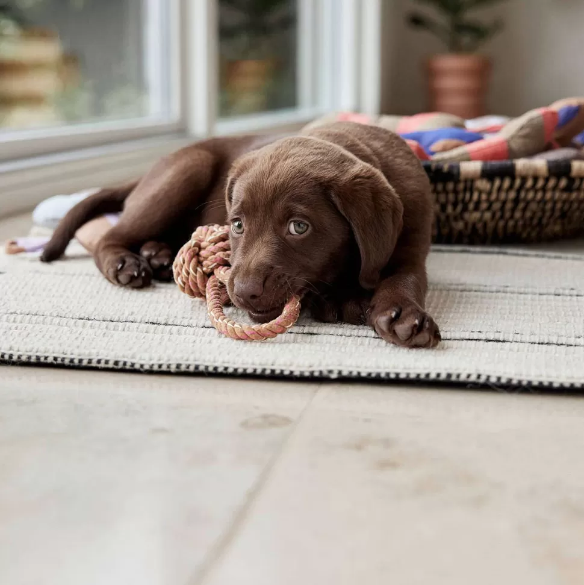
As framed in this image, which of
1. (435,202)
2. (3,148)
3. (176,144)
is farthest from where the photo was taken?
(176,144)

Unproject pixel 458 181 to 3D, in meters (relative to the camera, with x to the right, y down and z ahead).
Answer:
(0.48, -0.32, 2.41)

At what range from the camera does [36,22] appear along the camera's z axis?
343 cm

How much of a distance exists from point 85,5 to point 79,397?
2834 mm

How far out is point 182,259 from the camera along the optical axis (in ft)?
6.03

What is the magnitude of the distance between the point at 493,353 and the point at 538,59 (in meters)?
6.83

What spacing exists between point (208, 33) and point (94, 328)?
9.69 feet

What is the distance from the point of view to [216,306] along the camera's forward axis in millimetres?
1711

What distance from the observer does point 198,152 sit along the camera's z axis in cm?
227

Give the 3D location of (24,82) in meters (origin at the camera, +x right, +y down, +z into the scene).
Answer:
(-1.10, -0.87, 3.44)

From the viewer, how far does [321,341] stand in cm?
161

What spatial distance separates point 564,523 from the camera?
0.99 meters

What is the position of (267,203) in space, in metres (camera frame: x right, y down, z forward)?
(-0.05, -0.18, 1.70)

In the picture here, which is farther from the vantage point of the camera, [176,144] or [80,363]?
[176,144]

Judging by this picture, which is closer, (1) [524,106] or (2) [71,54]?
(2) [71,54]

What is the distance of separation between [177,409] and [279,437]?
201mm

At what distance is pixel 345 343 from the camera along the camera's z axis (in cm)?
159

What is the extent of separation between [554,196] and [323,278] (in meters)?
1.00

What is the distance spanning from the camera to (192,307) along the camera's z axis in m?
1.83

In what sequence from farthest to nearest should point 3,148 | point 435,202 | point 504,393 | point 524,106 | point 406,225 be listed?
point 524,106
point 3,148
point 435,202
point 406,225
point 504,393

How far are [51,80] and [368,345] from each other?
102 inches

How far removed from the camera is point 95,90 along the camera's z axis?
3.96 m

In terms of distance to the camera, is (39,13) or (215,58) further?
(215,58)
